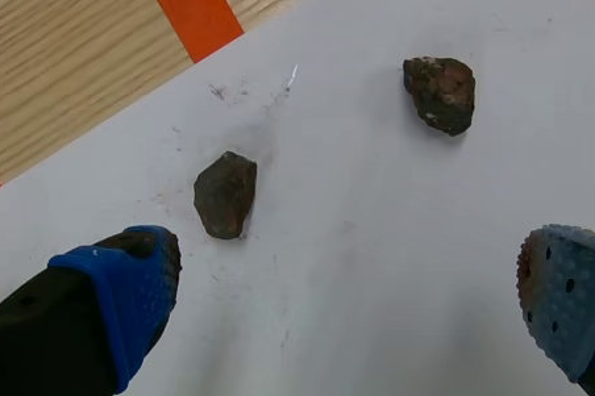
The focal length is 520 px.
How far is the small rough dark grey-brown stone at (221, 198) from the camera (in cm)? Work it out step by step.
Real size: about 2.8 cm
Edge pixels: (208, 233), (238, 156)
Apparent size = sqrt((238 - 208)^2 + (233 - 156)^2) = 83 px
Distance = focal length * real size / apparent size = 520 * 2.8 / 83 = 17.5 cm
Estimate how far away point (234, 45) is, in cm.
17.3
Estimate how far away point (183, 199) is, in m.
0.183
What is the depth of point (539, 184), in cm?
18.1
